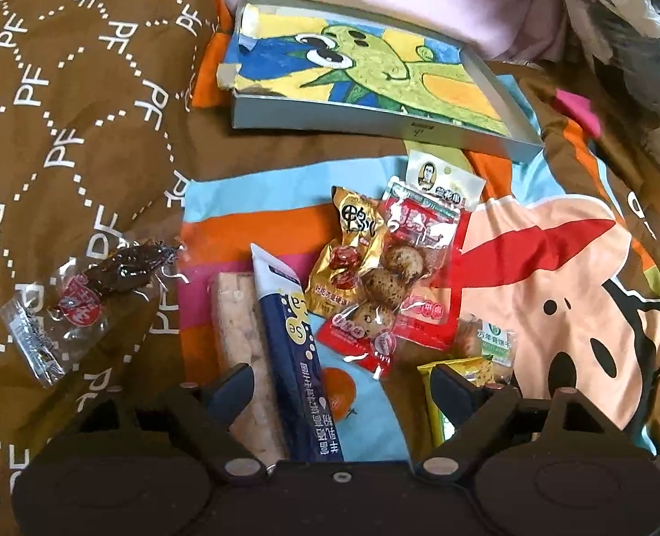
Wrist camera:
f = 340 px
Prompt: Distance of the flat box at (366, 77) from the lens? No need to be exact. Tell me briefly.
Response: Around 34 centimetres.

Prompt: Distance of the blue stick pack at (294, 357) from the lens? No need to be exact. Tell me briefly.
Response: Around 17 centimetres.

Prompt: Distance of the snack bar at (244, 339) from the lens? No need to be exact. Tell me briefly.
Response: Around 17 centimetres.

